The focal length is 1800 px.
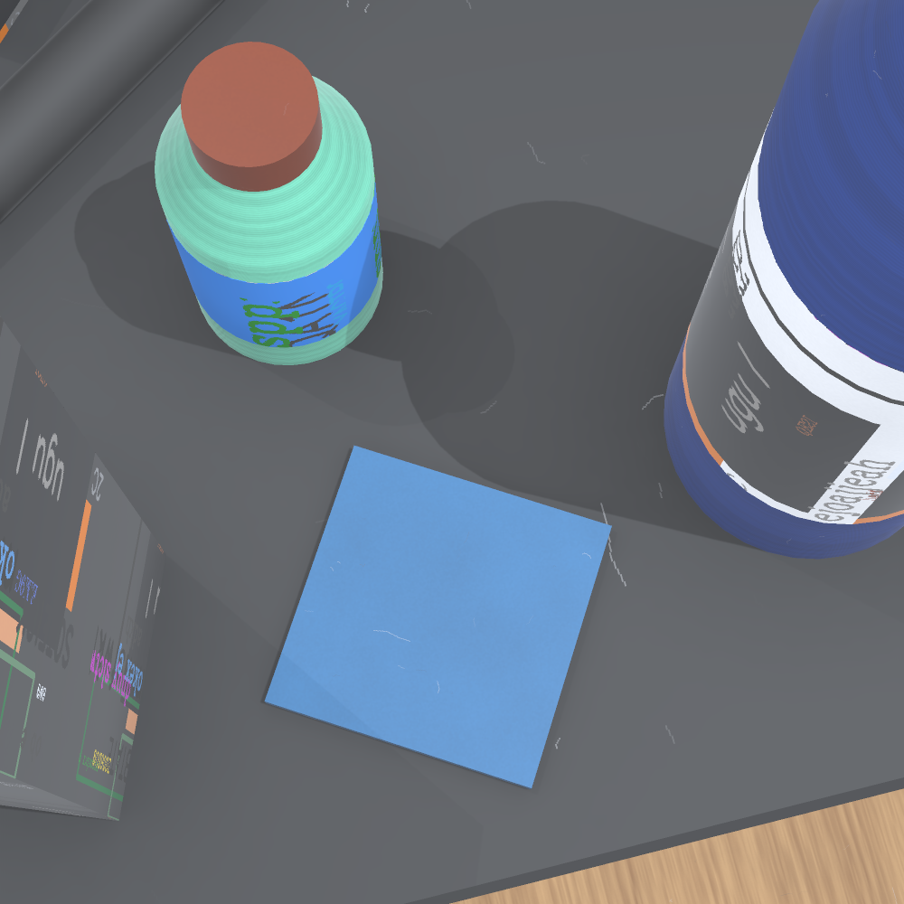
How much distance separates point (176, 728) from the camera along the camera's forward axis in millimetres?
459

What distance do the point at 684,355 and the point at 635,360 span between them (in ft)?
0.152

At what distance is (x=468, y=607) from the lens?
1.523 feet

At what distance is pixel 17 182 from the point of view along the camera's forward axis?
480mm

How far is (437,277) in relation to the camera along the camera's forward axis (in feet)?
1.616

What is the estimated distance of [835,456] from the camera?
38.3cm

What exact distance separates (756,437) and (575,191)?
124 millimetres

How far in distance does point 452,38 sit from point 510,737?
19.8cm

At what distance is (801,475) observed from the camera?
0.404 meters

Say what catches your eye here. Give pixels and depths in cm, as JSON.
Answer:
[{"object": "tile", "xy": [440, 616], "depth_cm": 46.4}]

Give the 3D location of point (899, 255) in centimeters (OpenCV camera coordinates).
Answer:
(7.2, -3.2, 29.2)

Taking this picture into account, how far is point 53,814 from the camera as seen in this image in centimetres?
45.4

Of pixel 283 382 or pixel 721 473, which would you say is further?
pixel 283 382

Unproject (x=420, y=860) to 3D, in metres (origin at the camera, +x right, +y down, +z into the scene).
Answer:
(-0.008, 0.102, 0.451)

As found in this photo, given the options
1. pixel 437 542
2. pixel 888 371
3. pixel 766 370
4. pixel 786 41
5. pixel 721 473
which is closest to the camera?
pixel 888 371

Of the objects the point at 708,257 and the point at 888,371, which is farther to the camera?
the point at 708,257

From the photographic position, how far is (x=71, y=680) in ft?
1.247

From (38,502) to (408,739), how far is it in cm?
15.1
